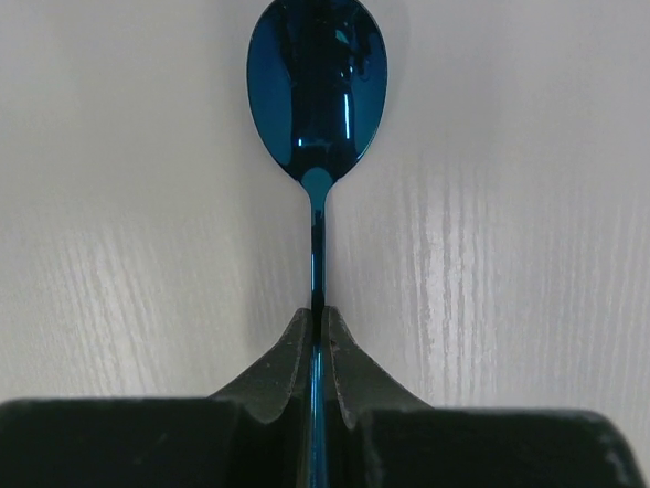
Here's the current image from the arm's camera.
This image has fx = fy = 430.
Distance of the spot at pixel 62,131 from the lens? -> 136 mm
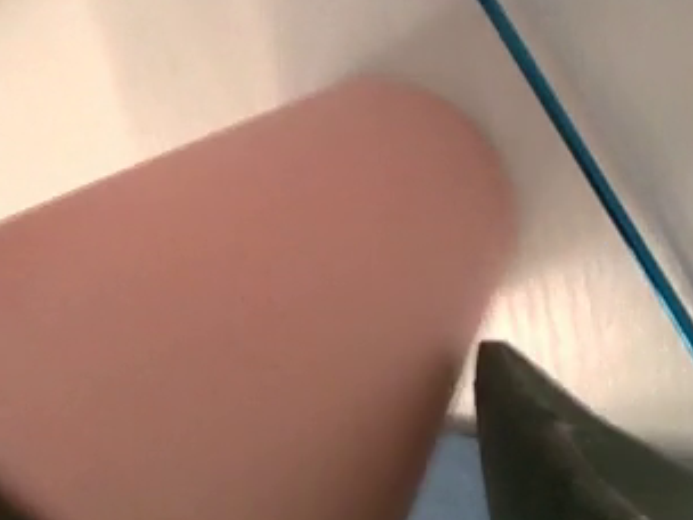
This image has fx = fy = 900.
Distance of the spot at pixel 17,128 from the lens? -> 275 mm
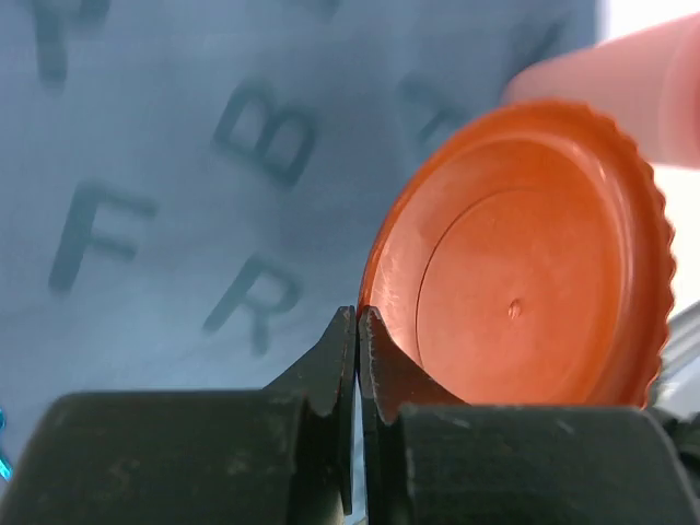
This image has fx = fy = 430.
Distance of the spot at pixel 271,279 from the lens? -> 261 mm
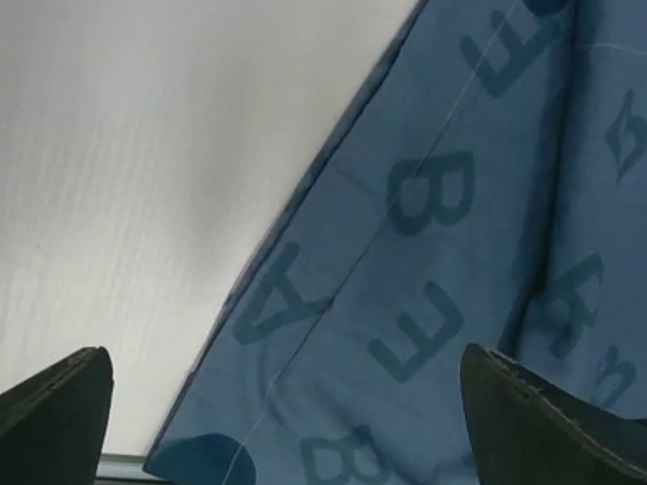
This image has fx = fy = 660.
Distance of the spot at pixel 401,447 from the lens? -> 416 mm
